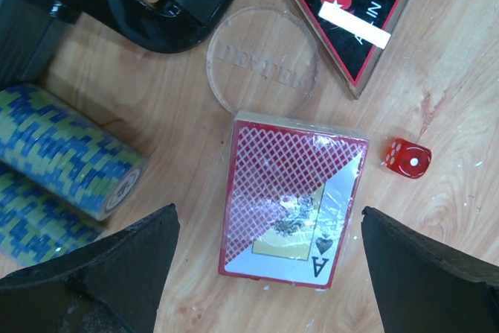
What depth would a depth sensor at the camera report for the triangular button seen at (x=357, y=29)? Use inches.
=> The distance between the lens and the triangular button seen at (x=357, y=29) is 6.2 in.
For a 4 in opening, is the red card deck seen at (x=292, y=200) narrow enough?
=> Yes
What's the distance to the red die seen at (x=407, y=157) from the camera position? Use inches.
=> The camera is separated from the red die seen at (x=407, y=157) by 6.5 in.
